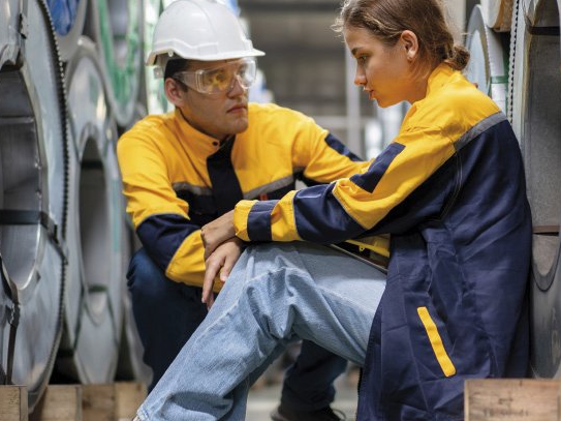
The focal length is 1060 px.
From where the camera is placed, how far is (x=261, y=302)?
92.1 inches

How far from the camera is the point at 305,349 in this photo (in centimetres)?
318

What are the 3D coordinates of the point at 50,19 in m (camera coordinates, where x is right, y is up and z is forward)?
(-0.77, 0.64, 3.56)

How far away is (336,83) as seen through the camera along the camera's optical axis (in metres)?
18.0

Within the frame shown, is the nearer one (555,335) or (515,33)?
(555,335)

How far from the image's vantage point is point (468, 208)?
2.32 meters

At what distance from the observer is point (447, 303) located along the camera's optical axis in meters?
2.24

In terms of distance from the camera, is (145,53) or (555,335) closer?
(555,335)

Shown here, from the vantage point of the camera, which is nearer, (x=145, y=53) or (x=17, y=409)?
(x=17, y=409)

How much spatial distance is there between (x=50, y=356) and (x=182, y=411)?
3.70 ft

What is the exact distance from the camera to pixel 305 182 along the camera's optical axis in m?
3.36

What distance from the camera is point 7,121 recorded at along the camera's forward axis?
3.41 meters

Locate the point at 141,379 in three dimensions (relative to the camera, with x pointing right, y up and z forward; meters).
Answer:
(-0.70, -0.84, 5.29)

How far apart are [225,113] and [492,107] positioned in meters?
1.09

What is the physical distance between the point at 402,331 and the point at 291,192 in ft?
1.35

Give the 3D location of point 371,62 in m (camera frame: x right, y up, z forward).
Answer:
(0.22, 0.35, 2.52)

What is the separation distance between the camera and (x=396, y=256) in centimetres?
232

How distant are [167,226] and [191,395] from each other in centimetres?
67

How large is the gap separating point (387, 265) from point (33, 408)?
1258 mm

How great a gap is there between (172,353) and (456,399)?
1.19 metres

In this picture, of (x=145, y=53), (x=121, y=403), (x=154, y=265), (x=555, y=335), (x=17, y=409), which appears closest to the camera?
(x=555, y=335)

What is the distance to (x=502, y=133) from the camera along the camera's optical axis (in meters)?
2.36

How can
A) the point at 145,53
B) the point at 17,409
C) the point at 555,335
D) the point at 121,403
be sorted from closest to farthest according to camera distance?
the point at 555,335, the point at 17,409, the point at 121,403, the point at 145,53
